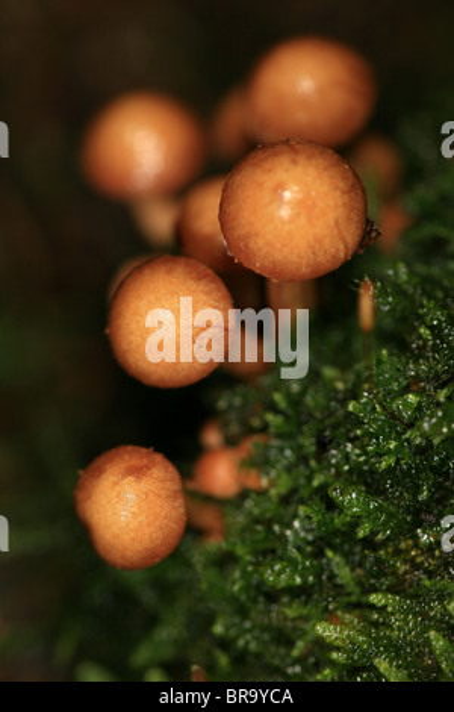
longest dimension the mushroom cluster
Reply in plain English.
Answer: Probably 63 millimeters.
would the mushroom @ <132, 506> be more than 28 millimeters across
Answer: No.
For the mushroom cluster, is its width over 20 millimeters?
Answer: Yes.
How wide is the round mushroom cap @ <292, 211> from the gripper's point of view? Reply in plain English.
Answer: 14 millimeters wide.
